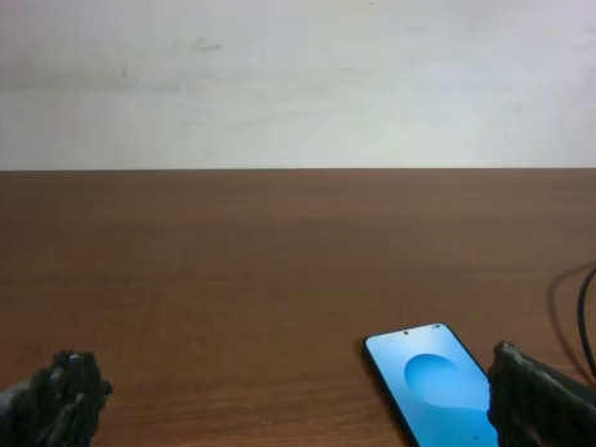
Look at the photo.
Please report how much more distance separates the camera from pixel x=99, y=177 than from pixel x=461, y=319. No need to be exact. 0.21 m
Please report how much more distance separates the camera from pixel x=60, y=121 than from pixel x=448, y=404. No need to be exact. 0.27 m
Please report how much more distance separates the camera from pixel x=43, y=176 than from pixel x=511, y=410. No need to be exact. 0.48 m
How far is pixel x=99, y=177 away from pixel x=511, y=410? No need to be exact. 0.59 m
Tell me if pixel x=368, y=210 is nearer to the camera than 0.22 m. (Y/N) N
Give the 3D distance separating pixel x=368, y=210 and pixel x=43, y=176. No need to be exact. 0.44 m
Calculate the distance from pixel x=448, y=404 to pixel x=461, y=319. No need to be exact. 0.10 m
